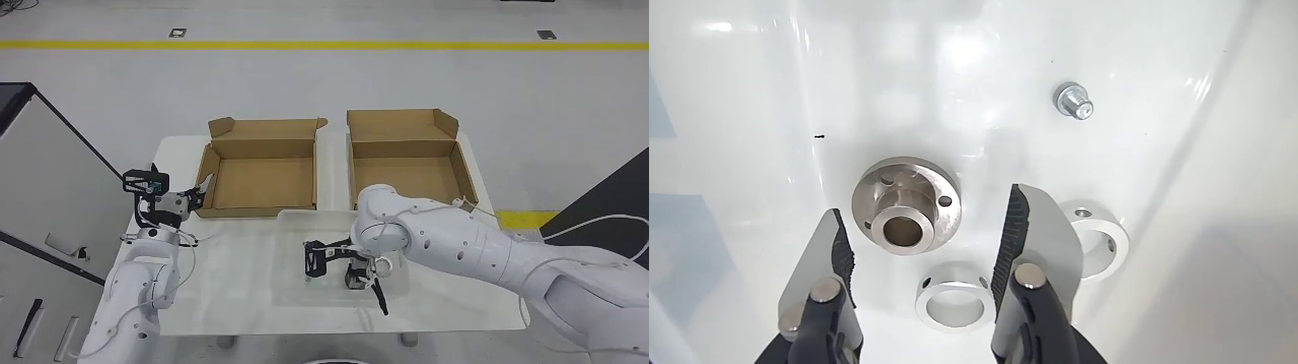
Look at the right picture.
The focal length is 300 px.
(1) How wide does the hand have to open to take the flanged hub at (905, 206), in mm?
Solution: 54 millimetres
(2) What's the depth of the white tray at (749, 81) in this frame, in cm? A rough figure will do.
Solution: 13 centimetres
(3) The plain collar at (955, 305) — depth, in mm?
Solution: 211 millimetres
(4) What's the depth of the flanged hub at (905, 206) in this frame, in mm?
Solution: 136 millimetres
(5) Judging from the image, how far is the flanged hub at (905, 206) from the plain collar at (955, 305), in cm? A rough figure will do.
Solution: 10 centimetres
